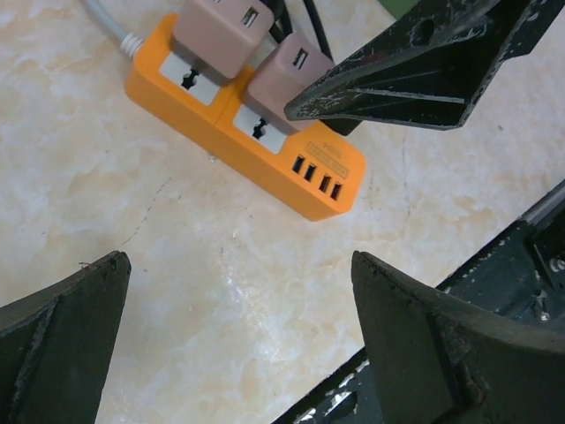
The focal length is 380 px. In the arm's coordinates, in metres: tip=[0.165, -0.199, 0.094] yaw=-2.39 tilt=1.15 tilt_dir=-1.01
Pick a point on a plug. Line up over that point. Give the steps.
Plug: pixel (297, 64)
Where the gripper would land: (184, 276)
Gap right in the image ≈ 0.035 m
Gap up in the image ≈ 0.102 m
Image right, in the arm's axes = (cos(yaw), sin(yaw)) = (cos(-2.39), sin(-2.39)) = (-0.731, -0.683)
Image up, in the arm's axes = (-sin(yaw), cos(yaw)) = (0.683, -0.731)
Move = gap right × image right + gap up × image up = 0.035 × (-0.731, -0.683) + 0.102 × (0.683, -0.731) = (0.044, -0.098) m
Target = tip + move = (0.165, -0.199) + (0.044, -0.098) = (0.209, -0.297) m
Distance to move = √(0.044² + (-0.098)²) = 0.107 m
Lined up to begin with (within 0.02 m)? 0.107 ≥ 0.02, so no
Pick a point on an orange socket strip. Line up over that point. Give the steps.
Orange socket strip: pixel (306, 165)
Where the gripper would land: (184, 276)
Gap right in the image ≈ 0.068 m
Gap up in the image ≈ 0.068 m
Image right, in the arm's axes = (cos(yaw), sin(yaw)) = (cos(-2.39), sin(-2.39)) = (-0.731, -0.683)
Image up, in the arm's axes = (-sin(yaw), cos(yaw)) = (0.683, -0.731)
Move = gap right × image right + gap up × image up = 0.068 × (-0.731, -0.683) + 0.068 × (0.683, -0.731) = (-0.003, -0.096) m
Target = tip + move = (0.165, -0.199) + (-0.003, -0.096) = (0.162, -0.295) m
Distance to move = √((-0.003)² + (-0.096)²) = 0.096 m
Lined up to begin with (within 0.02 m)? 0.096 ≥ 0.02, so no
